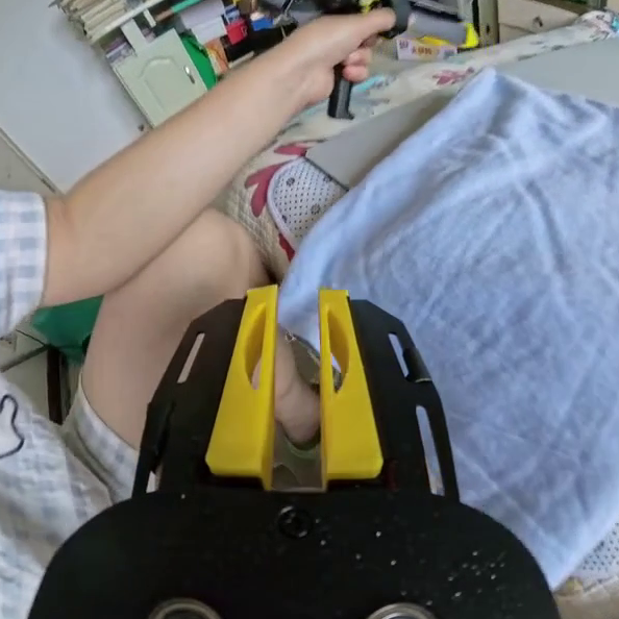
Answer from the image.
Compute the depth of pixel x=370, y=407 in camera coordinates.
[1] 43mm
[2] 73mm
2
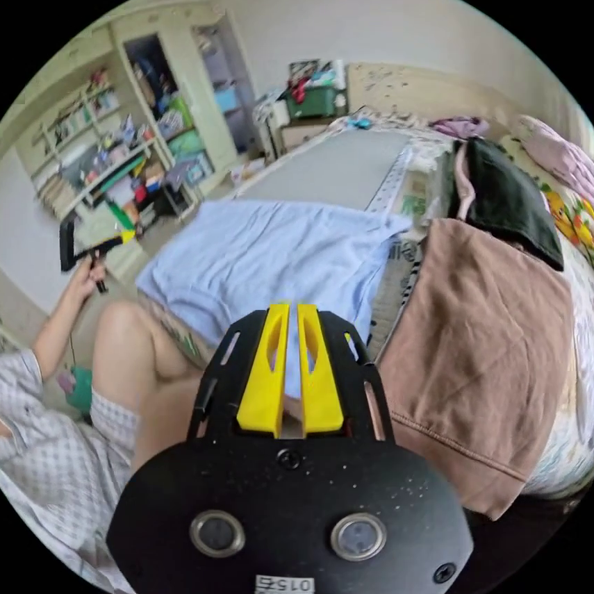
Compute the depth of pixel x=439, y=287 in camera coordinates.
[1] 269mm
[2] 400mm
1
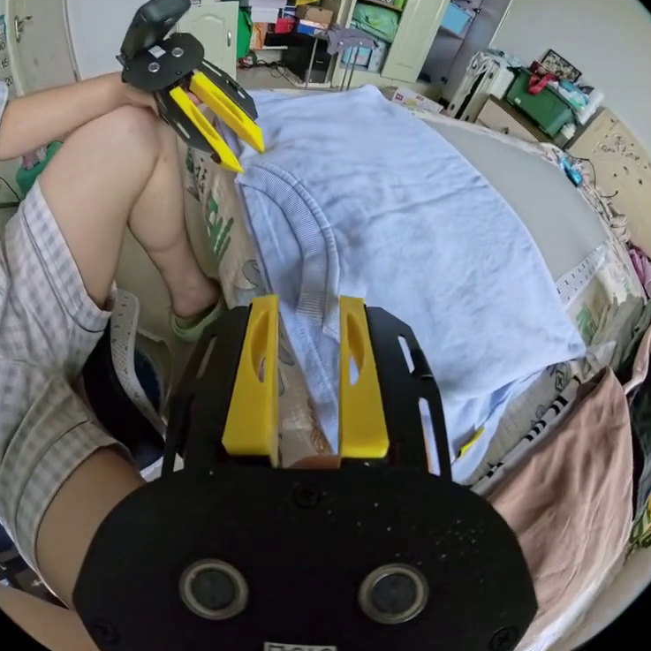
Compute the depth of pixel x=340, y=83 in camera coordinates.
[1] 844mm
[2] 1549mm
2
